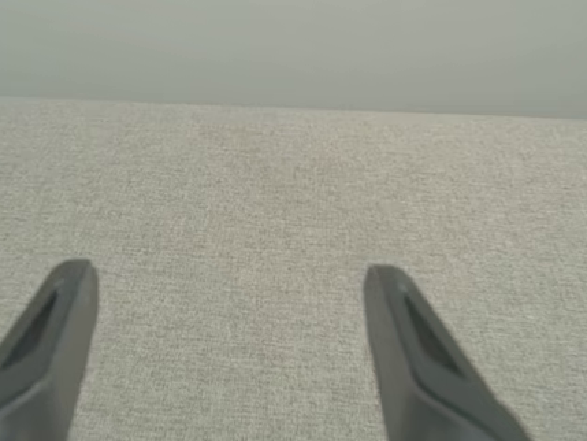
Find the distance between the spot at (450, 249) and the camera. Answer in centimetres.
34.3
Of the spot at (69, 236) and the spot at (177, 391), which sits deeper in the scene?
spot at (69, 236)
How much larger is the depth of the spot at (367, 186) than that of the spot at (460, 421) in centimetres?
30.3
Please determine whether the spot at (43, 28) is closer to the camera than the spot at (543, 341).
no
